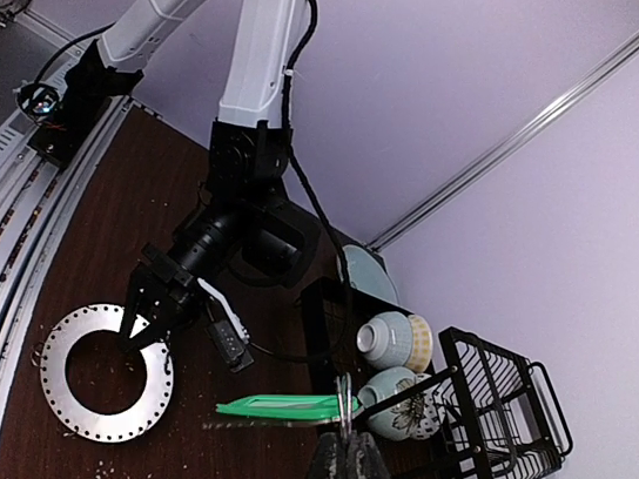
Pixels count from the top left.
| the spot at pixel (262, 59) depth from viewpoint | 13.0 in. |
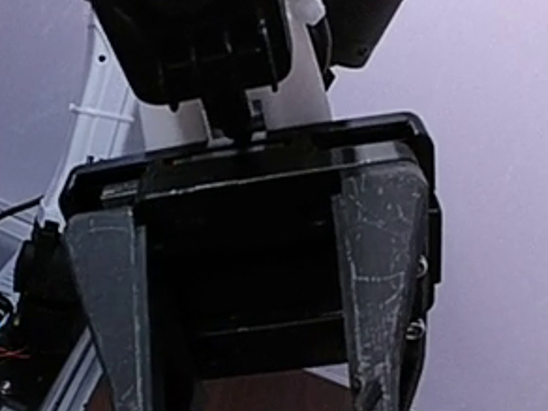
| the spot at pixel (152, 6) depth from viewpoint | 4.8 in. |
